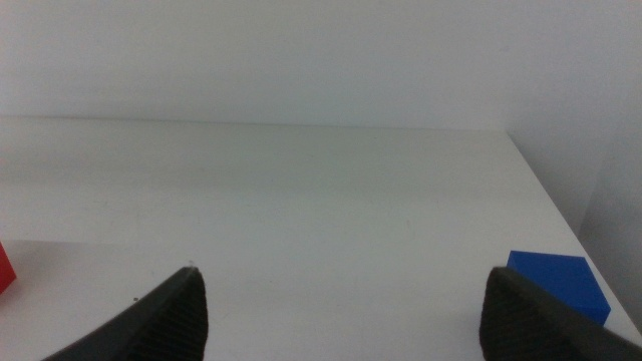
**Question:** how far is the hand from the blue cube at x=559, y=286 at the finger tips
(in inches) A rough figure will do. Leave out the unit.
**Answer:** 9

